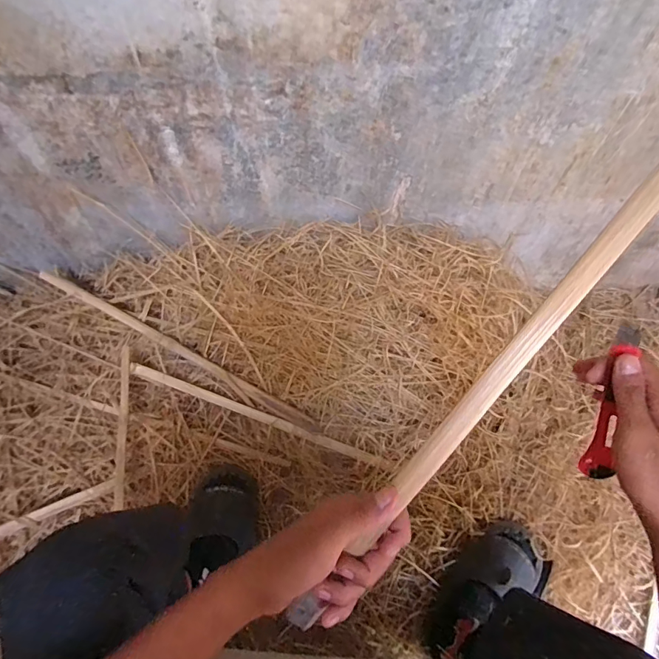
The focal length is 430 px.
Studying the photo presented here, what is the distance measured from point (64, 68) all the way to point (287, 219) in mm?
413

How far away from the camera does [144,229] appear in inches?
36.01

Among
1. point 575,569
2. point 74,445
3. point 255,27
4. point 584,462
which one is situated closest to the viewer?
point 584,462

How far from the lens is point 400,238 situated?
35.57 inches

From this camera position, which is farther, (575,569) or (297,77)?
(575,569)

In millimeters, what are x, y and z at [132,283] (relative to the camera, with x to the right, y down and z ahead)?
(-440, -101, 993)

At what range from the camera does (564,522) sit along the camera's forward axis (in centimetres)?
80.0

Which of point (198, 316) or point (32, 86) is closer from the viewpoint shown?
point (32, 86)

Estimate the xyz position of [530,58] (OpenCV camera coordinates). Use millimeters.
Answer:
(293, -391, 642)

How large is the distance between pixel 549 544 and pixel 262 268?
78.7 centimetres

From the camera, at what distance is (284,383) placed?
0.905m

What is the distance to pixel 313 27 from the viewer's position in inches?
24.05

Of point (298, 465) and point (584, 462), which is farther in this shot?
point (298, 465)

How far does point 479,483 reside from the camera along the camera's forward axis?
812 millimetres

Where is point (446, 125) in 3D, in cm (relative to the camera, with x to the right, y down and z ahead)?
(19.7, -34.0, 73.7)

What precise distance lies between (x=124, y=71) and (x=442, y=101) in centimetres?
47.5

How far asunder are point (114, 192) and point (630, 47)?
87.4 centimetres

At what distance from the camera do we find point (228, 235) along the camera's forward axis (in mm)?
927

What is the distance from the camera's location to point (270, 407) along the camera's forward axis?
888 millimetres

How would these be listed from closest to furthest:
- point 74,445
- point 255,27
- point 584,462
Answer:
point 584,462 → point 255,27 → point 74,445

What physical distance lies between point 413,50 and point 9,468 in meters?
1.043

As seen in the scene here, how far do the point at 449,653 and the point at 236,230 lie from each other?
86.3cm

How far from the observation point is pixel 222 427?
0.881 metres
